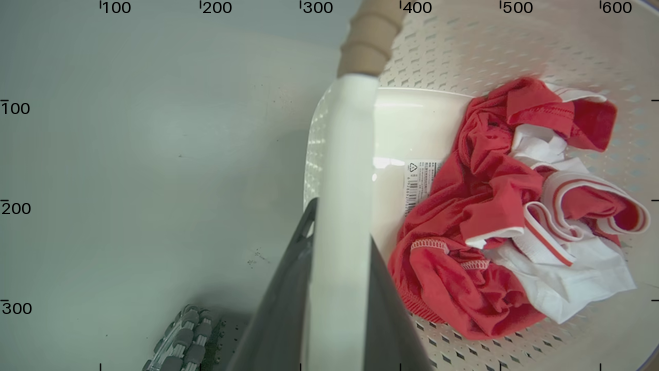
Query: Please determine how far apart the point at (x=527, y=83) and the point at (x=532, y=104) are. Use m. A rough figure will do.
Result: 0.02 meters
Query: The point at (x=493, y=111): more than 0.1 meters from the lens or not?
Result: yes
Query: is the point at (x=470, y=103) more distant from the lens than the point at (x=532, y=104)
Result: yes
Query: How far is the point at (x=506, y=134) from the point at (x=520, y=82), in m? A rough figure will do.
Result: 0.04 meters
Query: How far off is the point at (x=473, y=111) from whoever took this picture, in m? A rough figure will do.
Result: 0.22 meters
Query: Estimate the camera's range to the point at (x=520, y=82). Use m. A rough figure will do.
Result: 0.20 meters
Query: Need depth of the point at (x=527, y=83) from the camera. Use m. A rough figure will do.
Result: 0.19 meters
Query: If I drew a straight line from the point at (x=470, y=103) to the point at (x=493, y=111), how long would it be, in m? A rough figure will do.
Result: 0.02 meters
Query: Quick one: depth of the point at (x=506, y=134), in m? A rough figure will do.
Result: 0.20 meters
